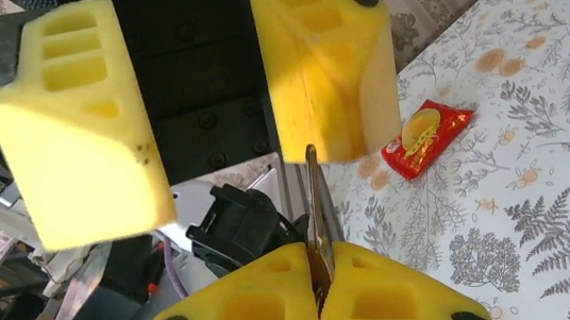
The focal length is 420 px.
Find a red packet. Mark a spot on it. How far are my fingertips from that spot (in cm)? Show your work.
Where the fingertips would meet: at (318, 266), depth ~ 9.3 cm
Red packet: at (436, 123), depth ~ 47.6 cm
Forward = object depth - fingertip depth = 47.6 - 9.3 = 38.3 cm
Right of the fingertips ~ 14.0 cm
Down from the fingertips ~ -1.8 cm
Straight-line distance = sqrt(forward**2 + right**2 + down**2) = sqrt(38.3**2 + 14.0**2 + (-1.8)**2) = 40.8 cm
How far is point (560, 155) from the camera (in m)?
0.356
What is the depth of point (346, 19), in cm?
9.5
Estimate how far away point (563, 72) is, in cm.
41.7
